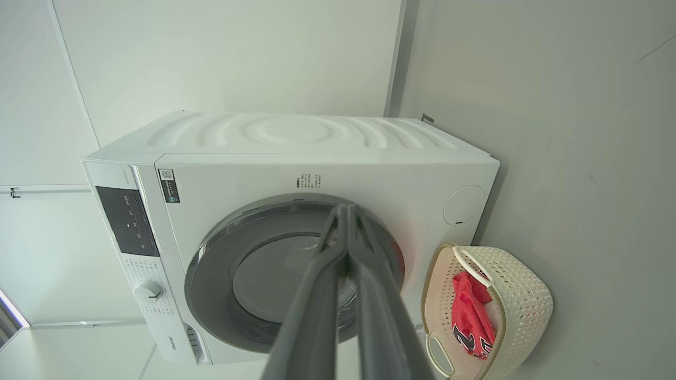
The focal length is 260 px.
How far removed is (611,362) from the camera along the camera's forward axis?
359mm

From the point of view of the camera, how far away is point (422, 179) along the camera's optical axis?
513mm

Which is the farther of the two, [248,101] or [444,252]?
[248,101]

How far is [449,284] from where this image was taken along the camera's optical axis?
23.94 inches

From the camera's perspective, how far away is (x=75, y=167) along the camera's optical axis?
1230 millimetres

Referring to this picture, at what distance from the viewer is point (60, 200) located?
134.0 centimetres

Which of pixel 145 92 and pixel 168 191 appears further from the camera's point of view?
pixel 145 92

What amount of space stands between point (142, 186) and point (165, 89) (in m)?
0.853

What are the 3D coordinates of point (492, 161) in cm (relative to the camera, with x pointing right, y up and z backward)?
(31.4, 10.3, -52.4)

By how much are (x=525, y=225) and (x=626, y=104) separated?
257 mm

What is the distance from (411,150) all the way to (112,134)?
133.8 centimetres

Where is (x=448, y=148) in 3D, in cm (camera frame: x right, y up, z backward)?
(25.1, 14.6, -59.2)

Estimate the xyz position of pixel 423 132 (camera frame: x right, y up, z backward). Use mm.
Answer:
(230, 214, -701)

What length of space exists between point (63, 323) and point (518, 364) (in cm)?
263.6

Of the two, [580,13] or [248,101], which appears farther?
[248,101]

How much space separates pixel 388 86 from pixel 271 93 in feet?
1.531

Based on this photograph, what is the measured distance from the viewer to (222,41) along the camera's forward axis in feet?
3.148

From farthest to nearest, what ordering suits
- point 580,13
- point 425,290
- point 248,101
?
point 248,101 > point 425,290 > point 580,13

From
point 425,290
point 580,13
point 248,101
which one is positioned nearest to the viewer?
point 580,13

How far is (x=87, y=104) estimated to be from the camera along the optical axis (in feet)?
3.551

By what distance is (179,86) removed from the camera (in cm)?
105.6

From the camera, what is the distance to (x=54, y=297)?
166.1 cm

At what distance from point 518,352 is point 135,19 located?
1539mm
